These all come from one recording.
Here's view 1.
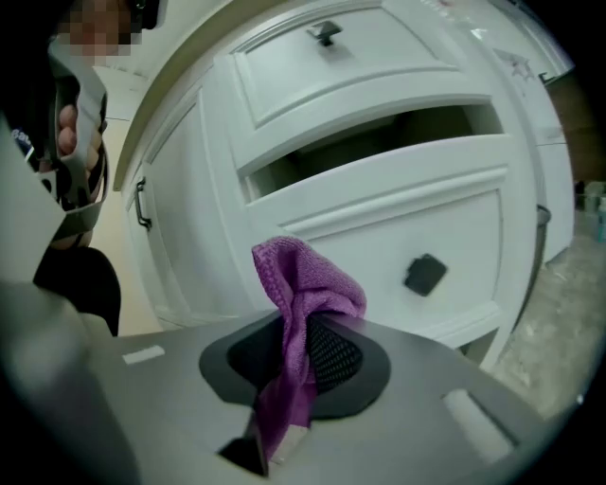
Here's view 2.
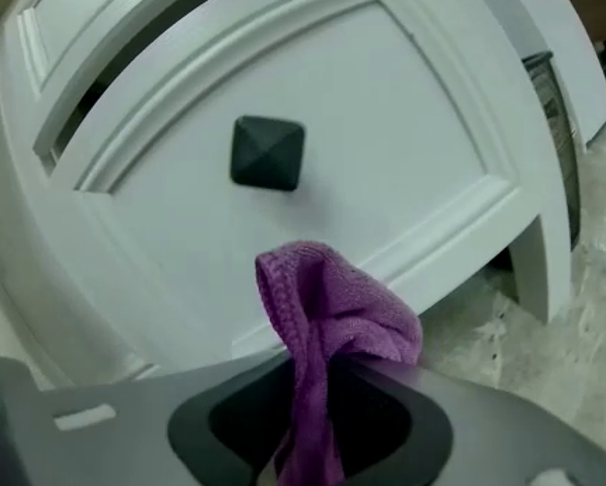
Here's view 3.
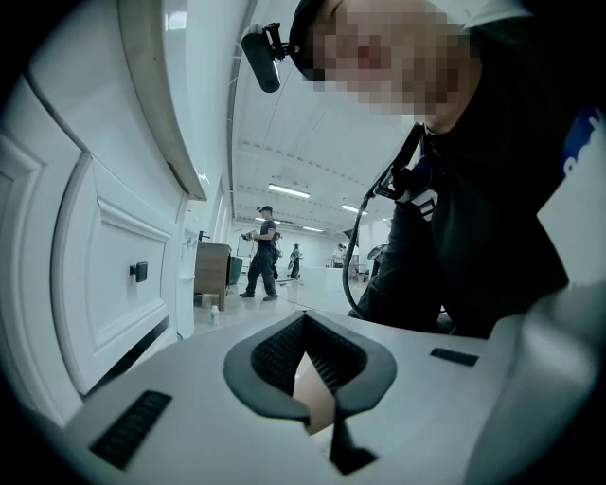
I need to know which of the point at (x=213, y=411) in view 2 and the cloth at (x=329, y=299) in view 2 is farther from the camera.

the cloth at (x=329, y=299) in view 2

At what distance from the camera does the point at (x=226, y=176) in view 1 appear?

143 mm

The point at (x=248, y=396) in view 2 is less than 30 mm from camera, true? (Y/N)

N

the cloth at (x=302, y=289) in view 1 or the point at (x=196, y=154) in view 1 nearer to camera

the cloth at (x=302, y=289) in view 1

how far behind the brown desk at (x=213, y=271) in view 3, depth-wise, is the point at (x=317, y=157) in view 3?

1577 mm

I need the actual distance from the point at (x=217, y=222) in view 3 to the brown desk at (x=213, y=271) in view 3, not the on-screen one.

2691 mm

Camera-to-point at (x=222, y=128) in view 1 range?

130 mm

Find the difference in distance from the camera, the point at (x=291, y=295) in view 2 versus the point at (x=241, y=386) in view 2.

25 mm

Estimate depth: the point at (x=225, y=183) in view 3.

3291 mm

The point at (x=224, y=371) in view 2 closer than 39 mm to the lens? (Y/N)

N

